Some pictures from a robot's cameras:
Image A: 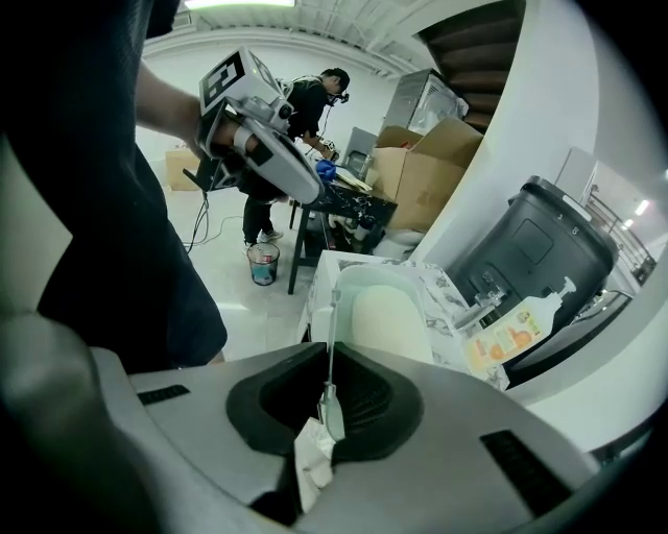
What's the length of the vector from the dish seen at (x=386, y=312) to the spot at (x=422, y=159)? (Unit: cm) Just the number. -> 91.6
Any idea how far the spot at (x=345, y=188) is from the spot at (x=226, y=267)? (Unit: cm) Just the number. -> 111.4
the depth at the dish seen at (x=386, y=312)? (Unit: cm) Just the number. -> 12.0
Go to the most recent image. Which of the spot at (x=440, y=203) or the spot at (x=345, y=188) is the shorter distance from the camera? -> spot at (x=345, y=188)
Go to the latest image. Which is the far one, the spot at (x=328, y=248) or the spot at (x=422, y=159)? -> spot at (x=328, y=248)
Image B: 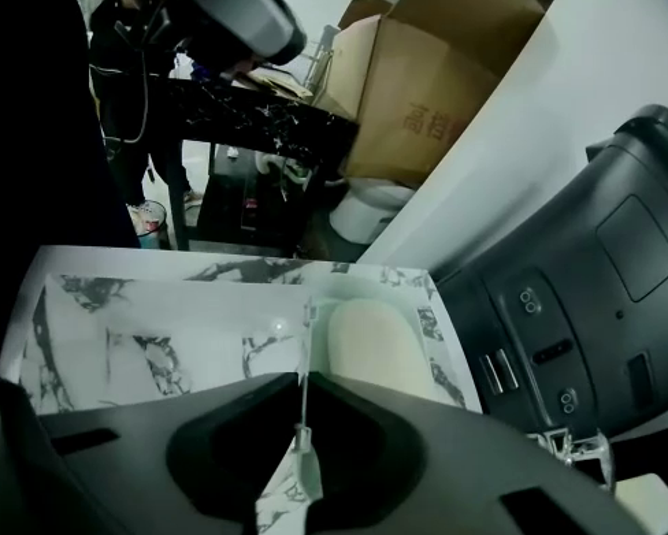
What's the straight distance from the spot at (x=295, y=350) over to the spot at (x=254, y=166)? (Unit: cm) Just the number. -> 104.4
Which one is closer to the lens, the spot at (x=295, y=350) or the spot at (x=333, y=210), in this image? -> spot at (x=295, y=350)
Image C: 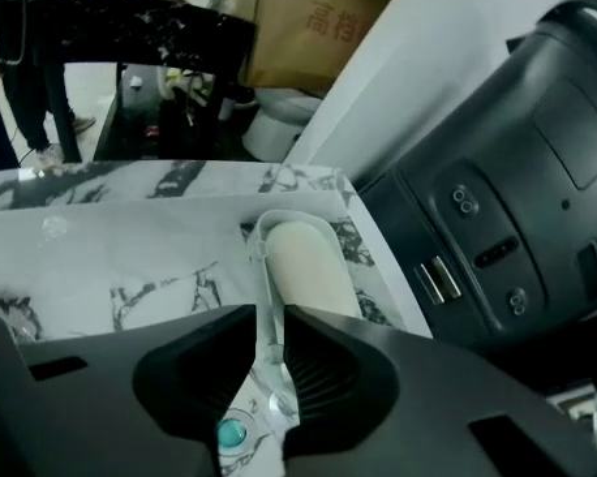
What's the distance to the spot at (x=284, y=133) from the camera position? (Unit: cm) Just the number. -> 79.9
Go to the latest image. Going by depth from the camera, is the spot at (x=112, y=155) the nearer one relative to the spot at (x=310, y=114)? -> Yep
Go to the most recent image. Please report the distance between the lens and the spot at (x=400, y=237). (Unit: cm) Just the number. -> 43.5
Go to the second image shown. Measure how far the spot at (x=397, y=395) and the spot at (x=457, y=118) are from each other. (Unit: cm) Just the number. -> 76.9
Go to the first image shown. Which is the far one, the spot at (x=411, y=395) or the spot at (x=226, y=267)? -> spot at (x=226, y=267)
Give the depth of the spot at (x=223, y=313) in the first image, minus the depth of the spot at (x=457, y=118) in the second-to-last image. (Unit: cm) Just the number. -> 38.2
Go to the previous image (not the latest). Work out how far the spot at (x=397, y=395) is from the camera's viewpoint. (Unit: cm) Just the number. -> 8.2
